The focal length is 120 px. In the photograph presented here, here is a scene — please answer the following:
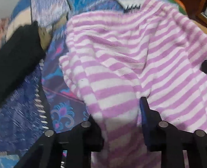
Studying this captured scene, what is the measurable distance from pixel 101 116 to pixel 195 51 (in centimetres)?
15.2

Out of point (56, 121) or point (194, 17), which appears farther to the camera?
point (194, 17)

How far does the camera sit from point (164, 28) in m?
0.155

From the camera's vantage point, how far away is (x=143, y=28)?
0.513 ft

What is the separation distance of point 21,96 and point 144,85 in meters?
0.253

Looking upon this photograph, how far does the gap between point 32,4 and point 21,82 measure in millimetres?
417

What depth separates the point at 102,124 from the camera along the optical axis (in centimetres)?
8.8

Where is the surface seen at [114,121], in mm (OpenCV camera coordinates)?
(8, 29, 92)

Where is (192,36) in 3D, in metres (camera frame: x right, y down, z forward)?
(0.124, -0.065, 0.133)

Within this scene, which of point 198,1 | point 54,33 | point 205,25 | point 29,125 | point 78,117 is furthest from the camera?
point 198,1

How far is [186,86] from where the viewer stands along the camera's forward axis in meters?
0.126

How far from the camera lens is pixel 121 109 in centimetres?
9.9

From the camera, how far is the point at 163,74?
0.141m

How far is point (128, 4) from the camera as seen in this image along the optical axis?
0.721 ft

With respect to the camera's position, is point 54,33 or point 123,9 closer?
point 123,9

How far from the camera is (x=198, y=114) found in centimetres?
10.9

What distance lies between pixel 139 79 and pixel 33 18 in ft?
1.659
